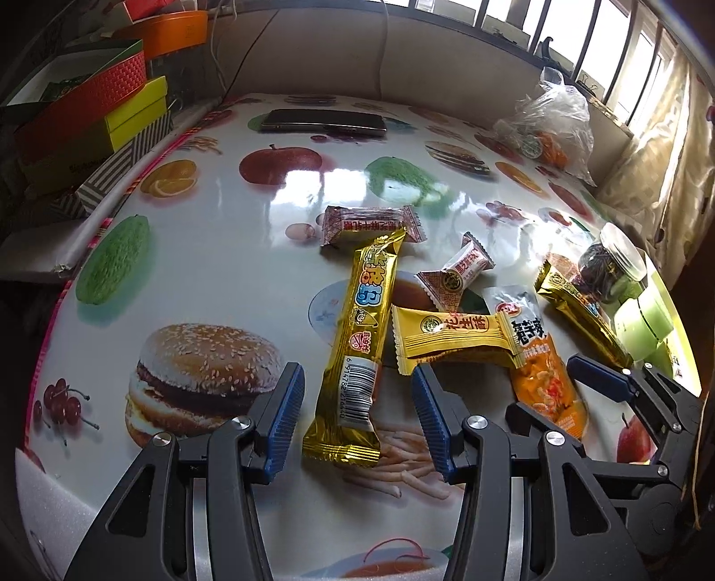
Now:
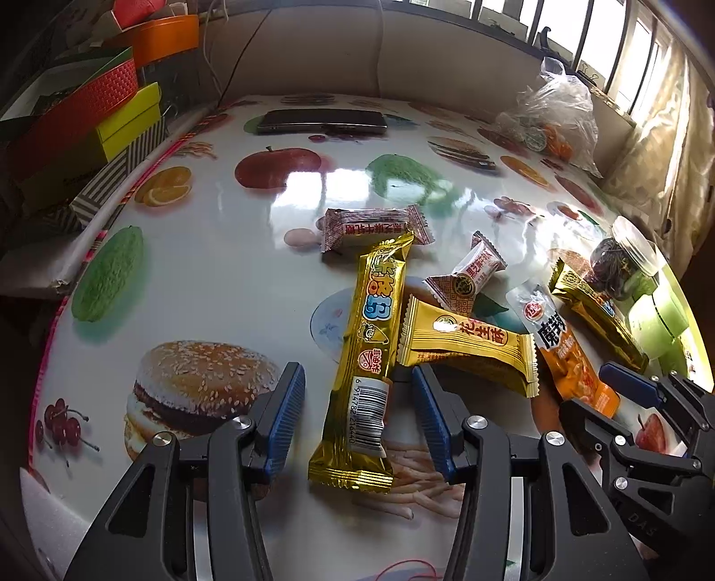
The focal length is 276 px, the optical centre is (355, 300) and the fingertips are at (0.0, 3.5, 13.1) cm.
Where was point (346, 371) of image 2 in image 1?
[338, 351]
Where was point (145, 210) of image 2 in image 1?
[150, 200]
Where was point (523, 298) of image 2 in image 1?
[510, 296]
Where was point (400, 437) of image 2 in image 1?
[390, 418]
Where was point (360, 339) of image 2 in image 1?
[352, 323]
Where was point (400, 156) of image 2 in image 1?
[397, 158]
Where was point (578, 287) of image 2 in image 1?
[563, 288]
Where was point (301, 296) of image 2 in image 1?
[298, 286]
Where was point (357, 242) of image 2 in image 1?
[354, 237]
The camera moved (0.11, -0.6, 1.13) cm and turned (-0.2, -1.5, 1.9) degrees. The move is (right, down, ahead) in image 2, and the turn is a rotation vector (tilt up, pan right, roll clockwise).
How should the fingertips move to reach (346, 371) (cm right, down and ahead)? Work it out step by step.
In image 1: (338, 351)
Lens distortion: small
With the camera's turn undone = (338, 351) rotated by (0.2, 1.5, -1.9) degrees = (347, 350)
Disparity in y = 350 - 371 = -21 px
Pixels from centre = 350 - 300 = 50 px
Depth = (focal length * move down - pixels from centre * move ahead) / disparity = (276 * (-0.6) - 50 * 1.13) / (-21) = (-165.6 - 56.5) / (-21) = -222.1 / (-21) = 10.6 cm
Right of the camera = (x - centre x) * depth / focal length = (346 - 355) * 10.6 / 276 = -0.3 cm
Down from the camera = (y - centre y) * depth / focal length = (371 - 300) * 10.6 / 276 = 2.7 cm
Offset = (right, down, depth) - fingertips = (-0.3, 2.7, 10.6) - (0.0, 3.5, 13.1) = (-0.3, -0.8, -2.5) cm
Would the fingertips close on that exact spot? maybe
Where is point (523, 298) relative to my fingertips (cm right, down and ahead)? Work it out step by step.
In image 1: (510, 296)
Lens distortion: too large to triangulate
Estimated depth ≈ 15.8 cm
Right of the camera ≈ 11.2 cm
Down from the camera ≈ -0.1 cm
Offset = (right, down, depth) - fingertips = (11.2, -0.1, 15.8) - (0.0, 3.5, 13.1) = (11.2, -3.6, 2.7) cm
Would the fingertips close on that exact spot? no
